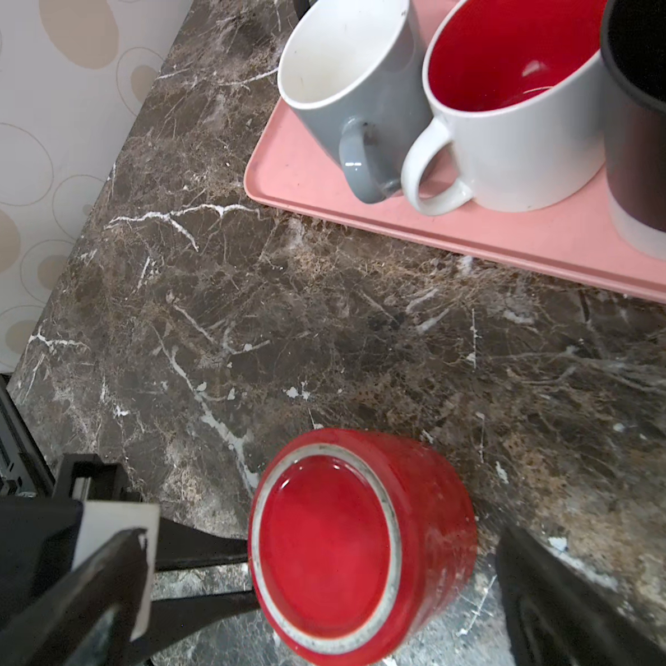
[request] Compute the offset of the red mug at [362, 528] from the fingertips (where they meet when closed) in the camera frame, x right, y down, z forward, in cm.
[reply] (1.7, 2.0, 4.9)
